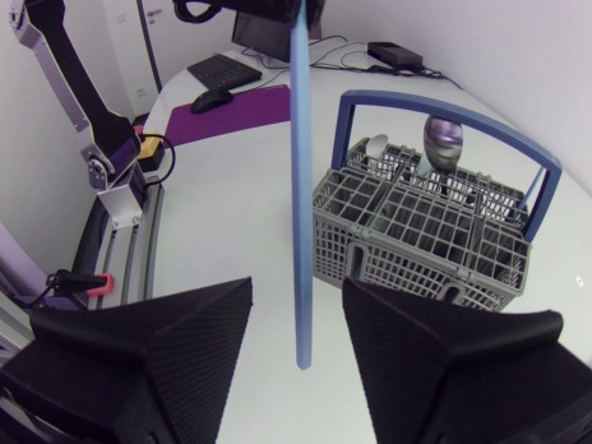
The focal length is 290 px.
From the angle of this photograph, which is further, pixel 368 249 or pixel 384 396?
pixel 368 249

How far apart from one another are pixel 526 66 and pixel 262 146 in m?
0.722

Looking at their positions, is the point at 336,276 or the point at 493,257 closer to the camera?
the point at 493,257

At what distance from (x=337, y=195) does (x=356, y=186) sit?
0.087 ft

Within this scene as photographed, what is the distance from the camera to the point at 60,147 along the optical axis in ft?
3.999

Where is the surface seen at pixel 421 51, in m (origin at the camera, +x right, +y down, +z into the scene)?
(0.492, -0.663, 0.917)

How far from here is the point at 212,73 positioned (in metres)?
0.930

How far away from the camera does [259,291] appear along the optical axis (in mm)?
347

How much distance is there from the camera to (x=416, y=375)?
0.205 feet

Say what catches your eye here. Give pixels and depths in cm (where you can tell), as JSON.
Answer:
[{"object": "metal spoon", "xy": [443, 140], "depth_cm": 24.2}, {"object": "blue utensil", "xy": [301, 185]}]

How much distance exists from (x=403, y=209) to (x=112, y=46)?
2.952 m

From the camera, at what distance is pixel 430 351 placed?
5.7cm

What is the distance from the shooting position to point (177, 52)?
222.3cm

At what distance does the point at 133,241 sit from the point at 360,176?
1.044 ft

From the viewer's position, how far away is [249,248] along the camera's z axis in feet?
1.297

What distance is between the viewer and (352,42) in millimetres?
1215

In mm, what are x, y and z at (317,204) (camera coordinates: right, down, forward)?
(21, -17, 294)

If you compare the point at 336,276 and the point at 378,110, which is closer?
the point at 336,276
